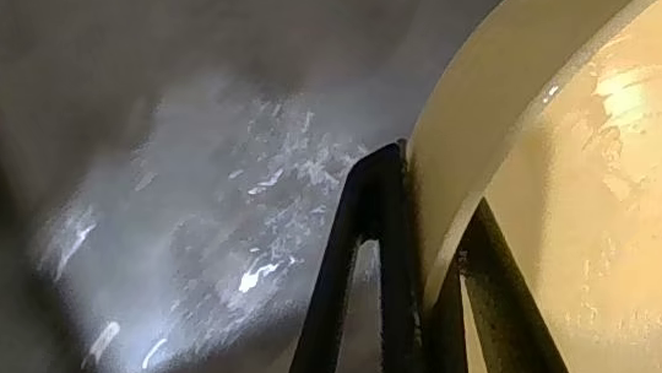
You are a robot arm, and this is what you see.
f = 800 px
- pixel (310, 47) z-depth (cm): 39.6
- estimated depth of pixel (142, 27) (cm): 37.5
- pixel (630, 80) depth from viewpoint (cm): 15.4
